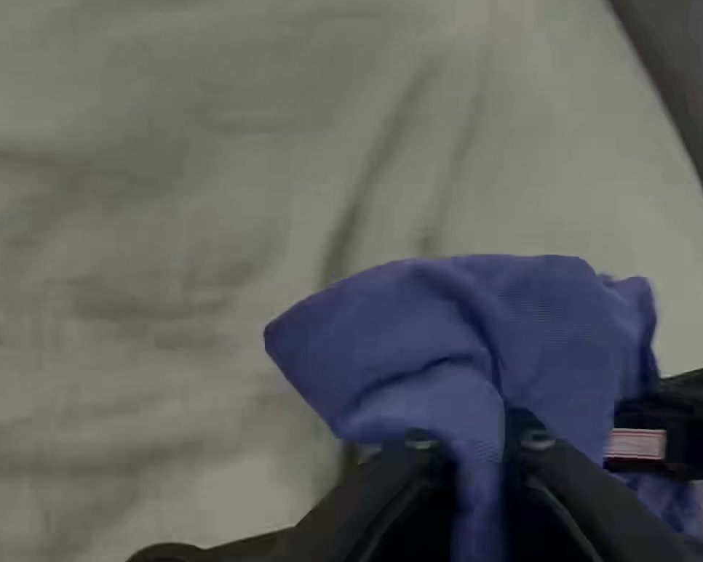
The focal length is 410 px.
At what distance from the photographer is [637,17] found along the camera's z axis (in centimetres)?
66.1

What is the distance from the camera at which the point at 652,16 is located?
24.76 inches

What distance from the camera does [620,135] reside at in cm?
43.3

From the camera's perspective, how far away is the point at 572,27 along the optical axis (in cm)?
46.4

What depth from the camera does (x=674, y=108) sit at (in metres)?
0.631

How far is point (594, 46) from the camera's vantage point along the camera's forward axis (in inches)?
19.91

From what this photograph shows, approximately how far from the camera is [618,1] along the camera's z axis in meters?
0.694
